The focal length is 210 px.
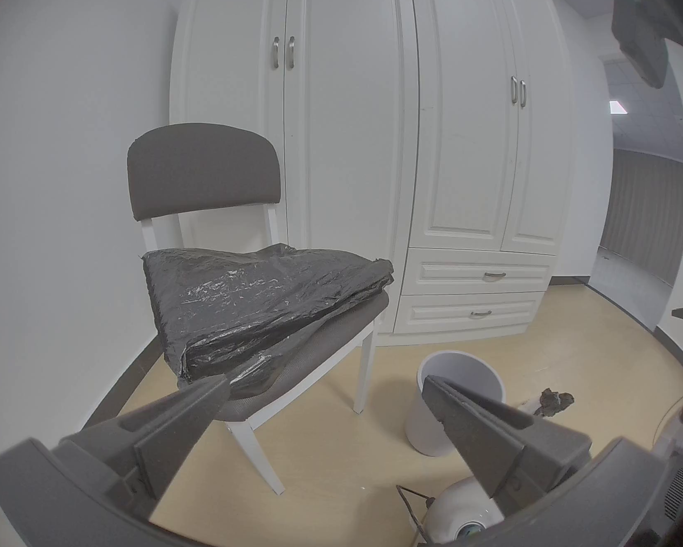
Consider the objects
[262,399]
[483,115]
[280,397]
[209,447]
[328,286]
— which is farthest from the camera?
[483,115]

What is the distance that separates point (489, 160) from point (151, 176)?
953 mm

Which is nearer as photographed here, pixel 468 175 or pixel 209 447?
pixel 209 447

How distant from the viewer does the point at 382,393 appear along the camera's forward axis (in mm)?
680

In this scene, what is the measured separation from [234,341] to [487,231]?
0.853 m

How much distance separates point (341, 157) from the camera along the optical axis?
0.586 m

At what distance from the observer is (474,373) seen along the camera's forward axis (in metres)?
0.517

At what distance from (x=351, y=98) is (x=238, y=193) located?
42.2cm

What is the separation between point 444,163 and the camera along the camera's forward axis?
1.980ft

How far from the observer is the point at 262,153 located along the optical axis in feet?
1.671

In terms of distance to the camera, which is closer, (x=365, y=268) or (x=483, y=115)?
(x=365, y=268)

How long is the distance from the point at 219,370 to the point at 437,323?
0.866 metres

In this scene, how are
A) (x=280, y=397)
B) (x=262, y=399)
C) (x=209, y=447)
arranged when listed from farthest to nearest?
(x=209, y=447) > (x=280, y=397) > (x=262, y=399)

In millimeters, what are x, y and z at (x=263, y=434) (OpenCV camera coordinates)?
(-221, 476, 513)

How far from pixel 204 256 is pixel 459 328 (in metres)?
0.988

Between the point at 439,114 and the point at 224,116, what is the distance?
2.148 feet

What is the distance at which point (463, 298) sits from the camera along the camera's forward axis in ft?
2.676

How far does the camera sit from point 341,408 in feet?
2.046

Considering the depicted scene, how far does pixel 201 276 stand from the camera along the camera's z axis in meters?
0.310

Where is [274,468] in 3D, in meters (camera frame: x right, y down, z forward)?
(-0.167, 0.516, 0.422)

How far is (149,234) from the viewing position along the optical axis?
0.352 meters

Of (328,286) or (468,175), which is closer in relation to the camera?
(328,286)

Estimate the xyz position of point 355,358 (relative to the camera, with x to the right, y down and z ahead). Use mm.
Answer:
(60, 345, 841)
